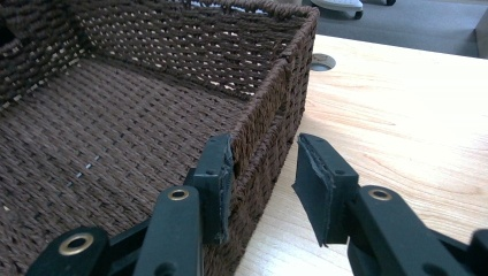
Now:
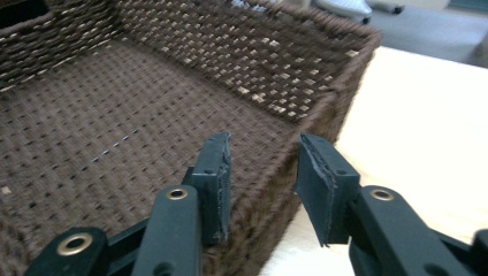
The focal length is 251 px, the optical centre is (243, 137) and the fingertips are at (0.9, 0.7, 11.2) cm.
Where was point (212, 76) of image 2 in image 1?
[183, 76]
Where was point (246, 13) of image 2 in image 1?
[204, 12]
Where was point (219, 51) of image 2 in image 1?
[185, 51]
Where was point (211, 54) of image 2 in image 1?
[178, 56]
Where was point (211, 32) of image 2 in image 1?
[175, 35]
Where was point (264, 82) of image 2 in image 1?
[230, 72]
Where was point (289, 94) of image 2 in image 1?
[254, 79]
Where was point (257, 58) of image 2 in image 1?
[220, 51]
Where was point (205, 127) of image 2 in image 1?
[185, 121]
